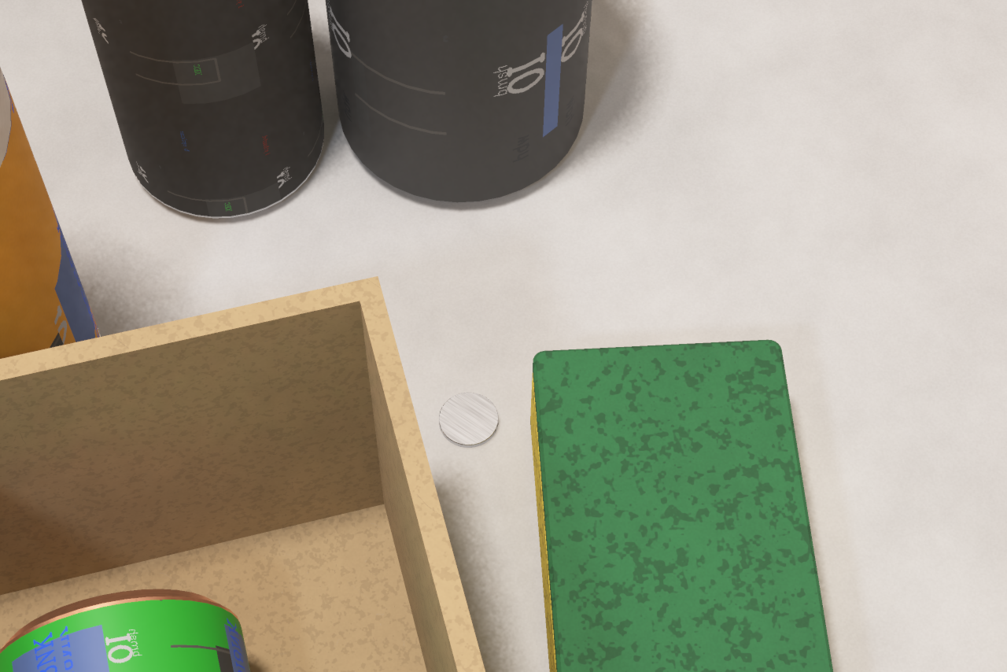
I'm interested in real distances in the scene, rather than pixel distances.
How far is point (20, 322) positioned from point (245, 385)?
2.27 inches

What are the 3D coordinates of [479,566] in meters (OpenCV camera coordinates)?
(-0.007, 0.068, 0.528)

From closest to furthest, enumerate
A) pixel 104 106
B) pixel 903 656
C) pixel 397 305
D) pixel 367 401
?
pixel 367 401 < pixel 903 656 < pixel 397 305 < pixel 104 106

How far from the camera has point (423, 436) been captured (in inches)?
21.65

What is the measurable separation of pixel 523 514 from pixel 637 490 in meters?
0.052

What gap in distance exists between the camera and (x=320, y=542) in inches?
20.81

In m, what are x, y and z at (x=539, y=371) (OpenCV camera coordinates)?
(0.010, 0.010, 0.515)

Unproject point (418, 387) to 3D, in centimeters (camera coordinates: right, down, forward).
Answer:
(-2.7, 1.6, 55.8)

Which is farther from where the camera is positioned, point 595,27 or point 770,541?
point 595,27

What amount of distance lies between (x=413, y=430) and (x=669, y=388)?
11.8cm

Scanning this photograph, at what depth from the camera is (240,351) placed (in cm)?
43.9

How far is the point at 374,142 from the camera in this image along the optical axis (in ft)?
1.886

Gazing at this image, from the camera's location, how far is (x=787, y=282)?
1.899 feet

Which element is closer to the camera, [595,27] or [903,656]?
[903,656]

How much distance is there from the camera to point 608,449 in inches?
19.80

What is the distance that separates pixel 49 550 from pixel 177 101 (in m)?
0.136

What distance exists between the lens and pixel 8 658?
452 millimetres

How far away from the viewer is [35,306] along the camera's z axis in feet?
1.476

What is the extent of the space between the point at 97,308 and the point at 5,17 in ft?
0.420

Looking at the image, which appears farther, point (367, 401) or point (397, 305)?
point (397, 305)

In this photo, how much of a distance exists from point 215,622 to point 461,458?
0.363 feet

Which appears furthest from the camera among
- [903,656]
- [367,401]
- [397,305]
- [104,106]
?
[104,106]

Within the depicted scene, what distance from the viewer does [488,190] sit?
1.909 feet
